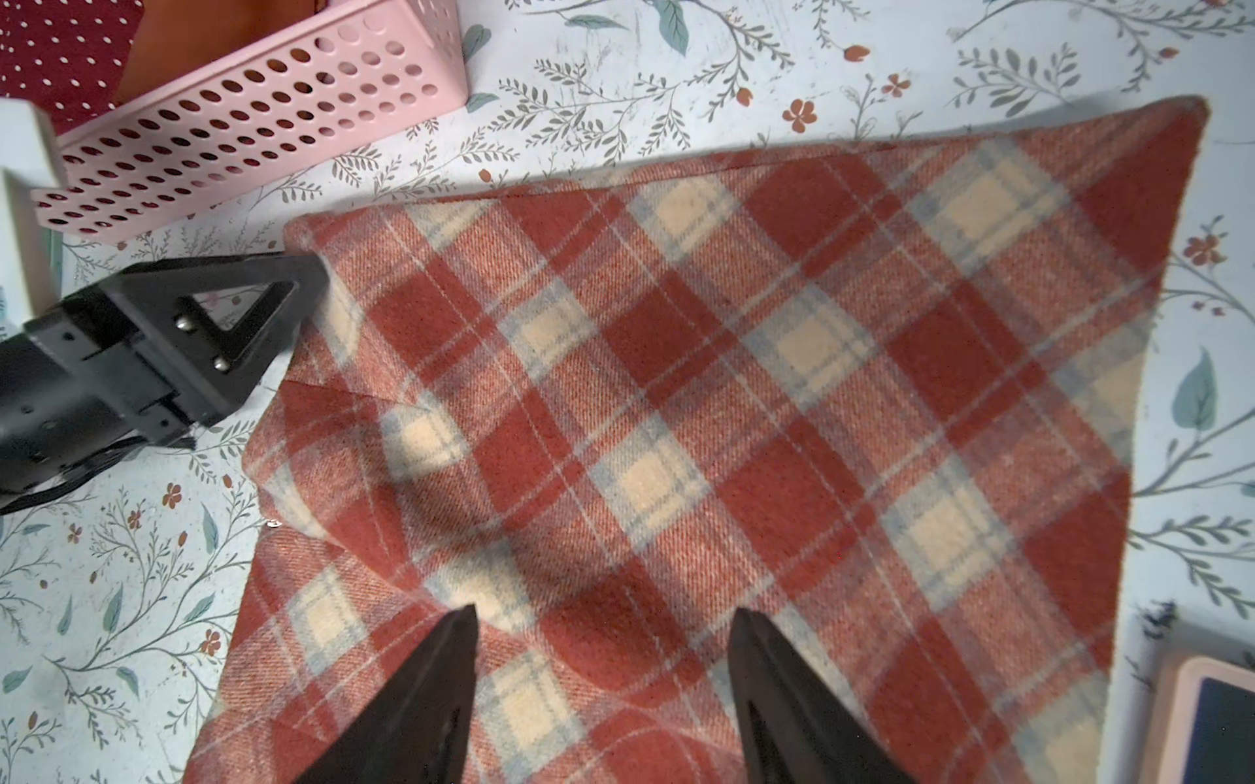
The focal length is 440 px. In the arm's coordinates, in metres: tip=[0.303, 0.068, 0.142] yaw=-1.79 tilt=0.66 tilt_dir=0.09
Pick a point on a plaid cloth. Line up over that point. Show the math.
Plaid cloth: at (765, 379)
Going straight down, the gripper lands at: (674, 542)
Gap right in the image ≈ 0.045 m
Gap up in the image ≈ 0.075 m
Image right, in the arm's axes = (cos(yaw), sin(yaw)) = (cos(-1.79), sin(-1.79)) = (-0.217, -0.976)
Image up, in the arm's axes = (-sin(yaw), cos(yaw)) = (0.976, -0.217)
Move = gap right * image right + gap up * image up = 0.045 * (-0.217, -0.976) + 0.075 * (0.976, -0.217) = (0.063, -0.060) m
New position = tip + move = (0.303, 0.068) + (0.063, -0.060) = (0.366, 0.008) m
Length of the move = sqrt(0.063^2 + (-0.060)^2) = 0.087 m
Already lined up (within 0.02 m)? 0.087 >= 0.02, so no
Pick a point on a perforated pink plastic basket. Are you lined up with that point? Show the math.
Perforated pink plastic basket: at (359, 72)
Going straight down, the gripper lands at: (674, 542)
Gap right in the image ≈ -0.160 m
Gap up in the image ≈ 0.228 m
Image right, in the arm's axes = (cos(yaw), sin(yaw)) = (cos(-1.79), sin(-1.79)) = (-0.217, -0.976)
Image up, in the arm's axes = (-sin(yaw), cos(yaw)) = (0.976, -0.217)
Move = gap right * image right + gap up * image up = -0.160 * (-0.217, -0.976) + 0.228 * (0.976, -0.217) = (0.257, 0.107) m
New position = tip + move = (0.303, 0.068) + (0.257, 0.107) = (0.560, 0.175) m
Length of the move = sqrt(0.257^2 + 0.107^2) = 0.278 m
Lined up (within 0.02 m)? 0.278 >= 0.02, so no
